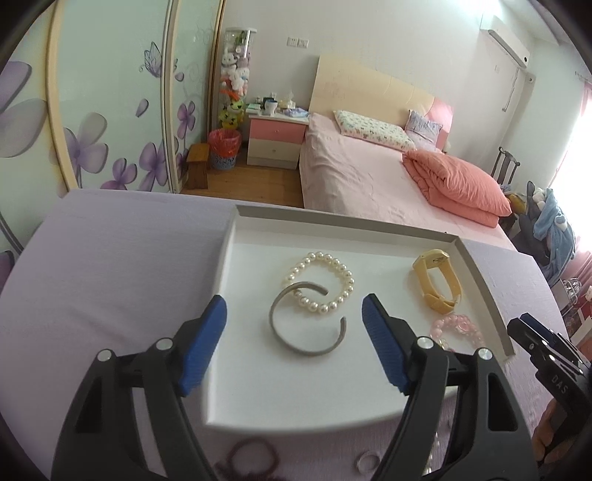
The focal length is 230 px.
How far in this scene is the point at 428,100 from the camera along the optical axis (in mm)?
1625

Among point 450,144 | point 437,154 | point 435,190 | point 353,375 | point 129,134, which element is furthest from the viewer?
point 450,144

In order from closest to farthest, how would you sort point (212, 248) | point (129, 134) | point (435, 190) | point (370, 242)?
1. point (212, 248)
2. point (370, 242)
3. point (129, 134)
4. point (435, 190)

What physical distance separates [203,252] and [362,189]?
3.031ft

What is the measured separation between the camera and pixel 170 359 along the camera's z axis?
0.07 m

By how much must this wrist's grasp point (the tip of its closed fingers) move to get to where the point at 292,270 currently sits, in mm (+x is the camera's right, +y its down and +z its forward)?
(-2, -7, 93)

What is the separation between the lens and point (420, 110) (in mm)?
1697

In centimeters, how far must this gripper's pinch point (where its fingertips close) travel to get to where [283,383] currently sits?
7.7

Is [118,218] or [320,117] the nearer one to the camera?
[118,218]

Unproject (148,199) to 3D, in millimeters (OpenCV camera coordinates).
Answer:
(-205, -58, 266)

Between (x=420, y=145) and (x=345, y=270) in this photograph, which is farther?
(x=420, y=145)

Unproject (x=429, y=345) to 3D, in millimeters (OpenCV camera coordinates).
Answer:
(50, 39, 68)

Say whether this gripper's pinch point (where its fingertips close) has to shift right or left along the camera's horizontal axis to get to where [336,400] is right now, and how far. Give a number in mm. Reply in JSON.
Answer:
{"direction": "right", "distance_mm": 33}

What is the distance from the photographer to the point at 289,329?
18.5cm

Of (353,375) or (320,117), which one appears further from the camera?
(320,117)

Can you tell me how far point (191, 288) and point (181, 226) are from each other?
3.43 inches

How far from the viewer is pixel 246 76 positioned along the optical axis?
1.45 metres

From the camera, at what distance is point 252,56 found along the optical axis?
1426 mm

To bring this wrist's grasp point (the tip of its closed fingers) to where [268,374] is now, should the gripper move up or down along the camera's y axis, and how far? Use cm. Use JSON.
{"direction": "down", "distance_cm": 6.8}

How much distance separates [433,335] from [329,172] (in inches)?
40.11

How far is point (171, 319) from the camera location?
0.17 m

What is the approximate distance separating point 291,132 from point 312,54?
772 millimetres

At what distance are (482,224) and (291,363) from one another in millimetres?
1551

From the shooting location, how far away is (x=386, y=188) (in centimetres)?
107.1

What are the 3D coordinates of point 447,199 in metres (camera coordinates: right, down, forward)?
(0.839, -0.230, 1.037)

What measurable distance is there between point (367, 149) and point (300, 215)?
4.616ft

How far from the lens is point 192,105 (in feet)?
4.37
